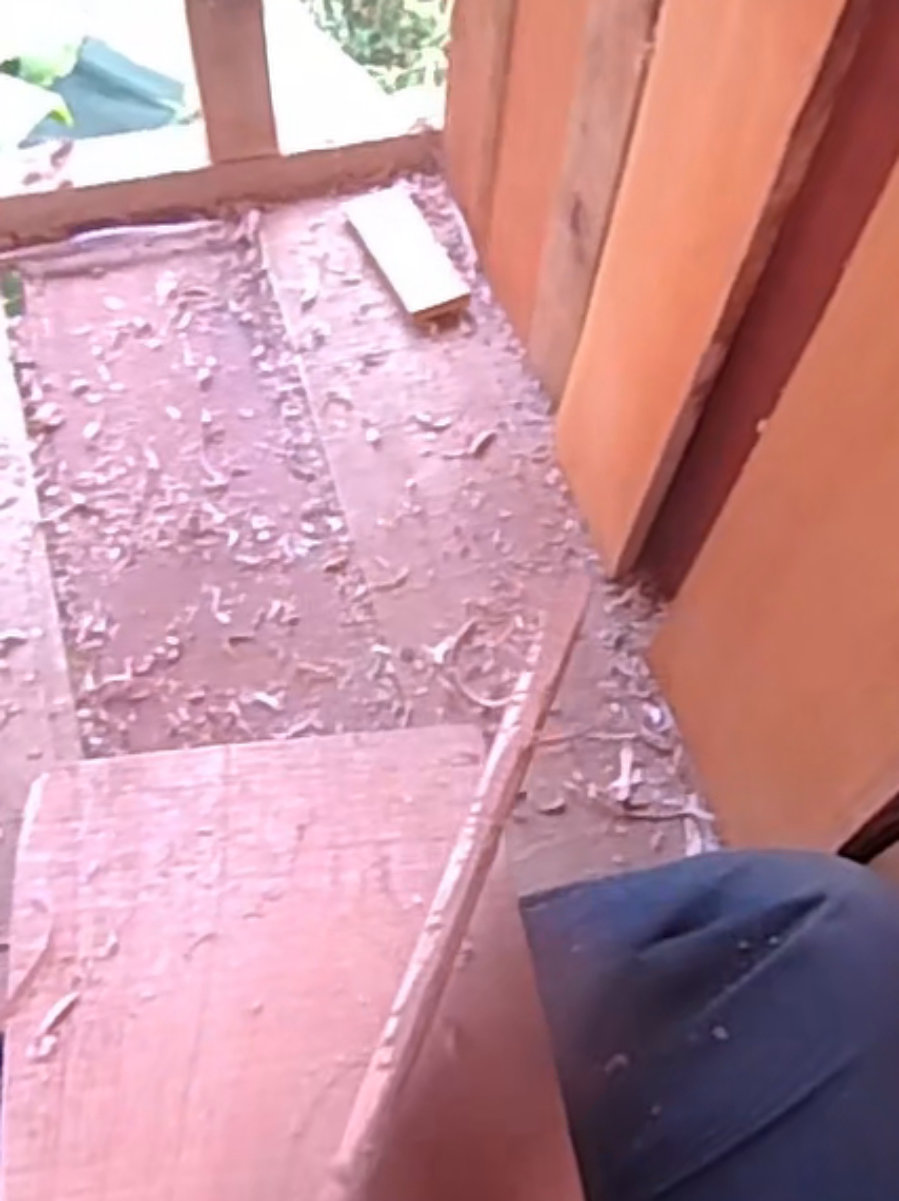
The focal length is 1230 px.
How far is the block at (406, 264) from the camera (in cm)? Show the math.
Edge pixels: (368, 193), (449, 319)
Physical span ≈ 11.0 cm
Span in the image = √((449 − 368)² + (319 − 193)²) = 150 px
Depth = focal length × physical span ÷ span in the image = 1230 × 11.0 ÷ 150 = 90.2 cm
